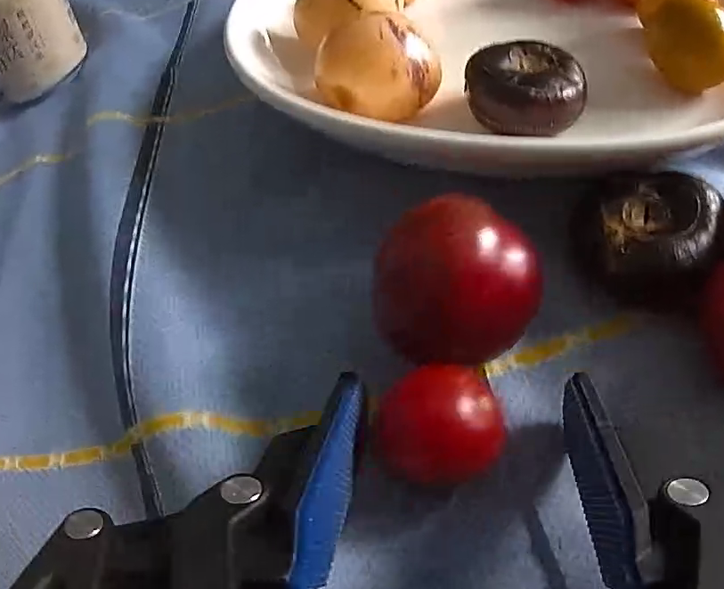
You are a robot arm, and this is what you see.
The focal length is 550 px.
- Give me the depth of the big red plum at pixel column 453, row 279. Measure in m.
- 0.113 m
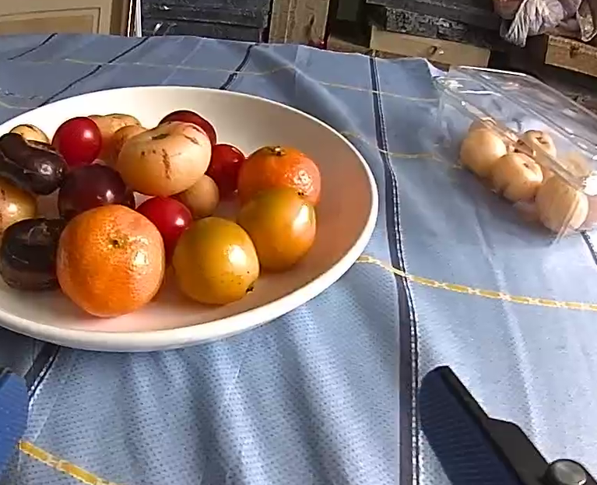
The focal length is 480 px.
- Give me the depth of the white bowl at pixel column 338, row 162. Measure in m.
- 0.294 m
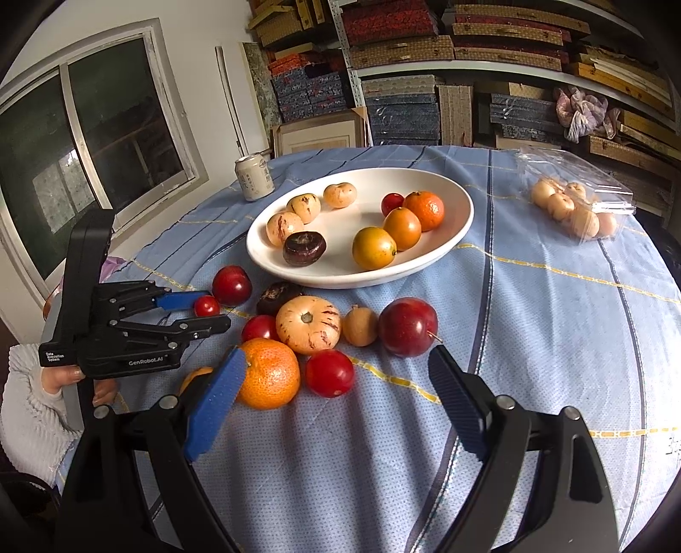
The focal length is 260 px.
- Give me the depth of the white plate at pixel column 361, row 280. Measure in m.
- 0.191 m
